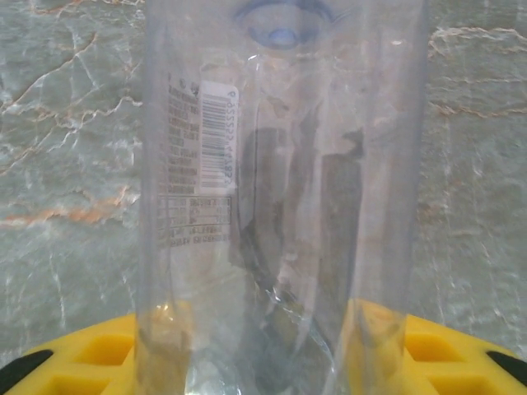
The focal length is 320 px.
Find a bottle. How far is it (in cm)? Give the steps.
Position in the image: (284, 103)
Edge pixels: (143, 193), (416, 201)
Apparent size = √((416 - 143)² + (201 - 193)²) = 273 px
Real size ≈ 11.0 cm
Depth = focal length · real size / apparent size = 320 · 11.0 / 273 = 12.9 cm
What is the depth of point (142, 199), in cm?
12.9
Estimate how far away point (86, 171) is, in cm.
12.9
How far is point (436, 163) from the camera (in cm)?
12.9
